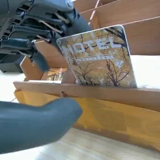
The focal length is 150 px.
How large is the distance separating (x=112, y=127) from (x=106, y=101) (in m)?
0.035

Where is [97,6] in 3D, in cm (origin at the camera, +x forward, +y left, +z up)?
(21.8, -2.5, 10.9)

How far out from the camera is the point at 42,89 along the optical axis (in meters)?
0.172

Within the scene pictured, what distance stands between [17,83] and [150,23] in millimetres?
174

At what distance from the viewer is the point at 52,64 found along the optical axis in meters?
0.250

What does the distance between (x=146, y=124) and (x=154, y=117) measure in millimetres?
12

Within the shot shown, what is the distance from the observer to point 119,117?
135 millimetres

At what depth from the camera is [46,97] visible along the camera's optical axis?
0.175 m

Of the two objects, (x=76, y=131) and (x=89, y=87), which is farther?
(x=76, y=131)

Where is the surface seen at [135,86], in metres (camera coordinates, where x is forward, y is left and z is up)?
(0.112, -0.041, -0.005)

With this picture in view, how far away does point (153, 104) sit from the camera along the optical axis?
0.111 meters

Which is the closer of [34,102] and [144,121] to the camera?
[144,121]

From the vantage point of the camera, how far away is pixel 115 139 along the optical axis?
0.526 feet

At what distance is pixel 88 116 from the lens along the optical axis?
0.516 feet

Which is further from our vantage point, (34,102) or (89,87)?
(34,102)

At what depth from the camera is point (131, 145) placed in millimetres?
152
